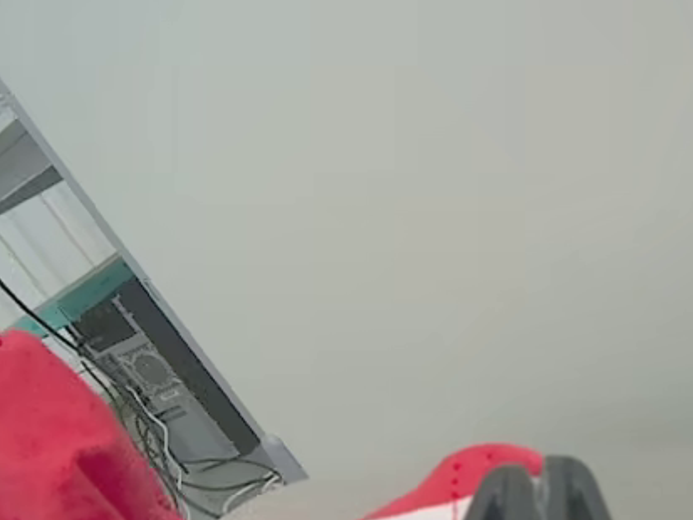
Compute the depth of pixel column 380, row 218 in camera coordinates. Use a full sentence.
Pixel column 380, row 218 lies at roughly 84.2 centimetres from the camera.

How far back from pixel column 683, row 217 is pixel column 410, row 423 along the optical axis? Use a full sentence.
How much farther pixel column 410, row 423 is than pixel column 683, row 217 from the camera: 35.2 centimetres.

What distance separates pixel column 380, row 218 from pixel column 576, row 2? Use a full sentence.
The distance separating pixel column 380, row 218 and pixel column 576, row 2 is roughly 30.2 centimetres.

